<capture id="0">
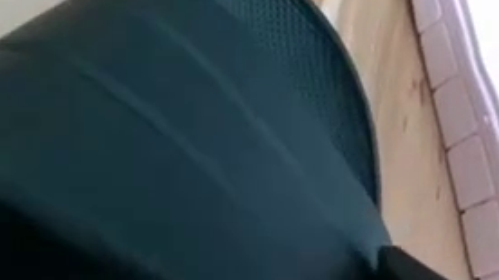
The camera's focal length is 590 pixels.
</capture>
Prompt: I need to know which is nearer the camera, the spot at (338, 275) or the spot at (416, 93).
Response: The nearer one is the spot at (338, 275).

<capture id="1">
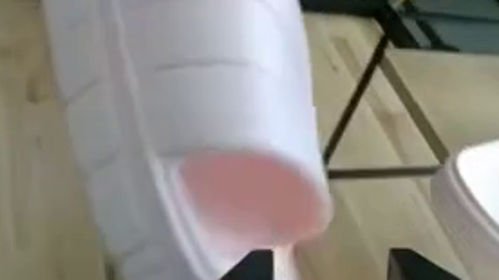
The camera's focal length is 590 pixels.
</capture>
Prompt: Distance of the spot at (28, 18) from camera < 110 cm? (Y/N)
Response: Y.

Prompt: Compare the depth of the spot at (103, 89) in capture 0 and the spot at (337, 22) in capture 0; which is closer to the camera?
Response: It looks like the spot at (103, 89) in capture 0 is nearer.

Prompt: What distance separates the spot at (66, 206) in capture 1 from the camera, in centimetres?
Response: It's roughly 45.4 cm from the lens.

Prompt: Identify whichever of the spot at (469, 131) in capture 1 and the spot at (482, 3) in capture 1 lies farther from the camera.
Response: The spot at (482, 3) in capture 1 is the more distant one.

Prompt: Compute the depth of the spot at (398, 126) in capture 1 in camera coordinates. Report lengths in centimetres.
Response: The camera is 64.4 cm from the spot at (398, 126) in capture 1.

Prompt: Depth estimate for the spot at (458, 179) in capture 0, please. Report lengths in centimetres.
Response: It's 20.5 cm away.

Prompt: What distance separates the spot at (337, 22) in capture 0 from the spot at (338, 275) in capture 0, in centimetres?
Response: Around 13.7 cm, point to point.

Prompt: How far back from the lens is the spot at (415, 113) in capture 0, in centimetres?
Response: About 21.5 cm from the camera.

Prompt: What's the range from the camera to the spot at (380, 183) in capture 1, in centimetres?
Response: Approximately 56.9 cm.

